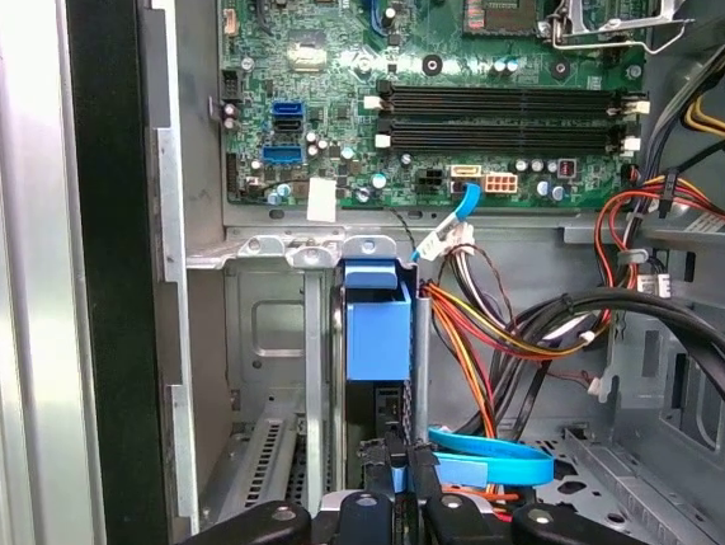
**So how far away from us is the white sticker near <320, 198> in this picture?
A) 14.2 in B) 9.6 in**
B

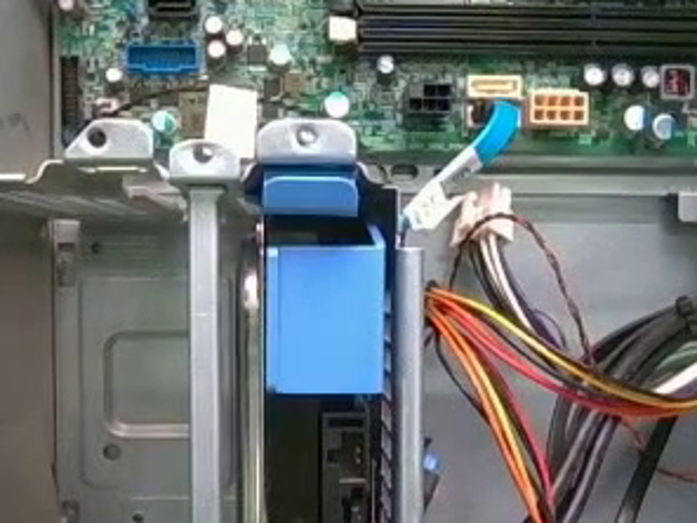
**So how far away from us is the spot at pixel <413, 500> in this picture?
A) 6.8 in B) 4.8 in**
A

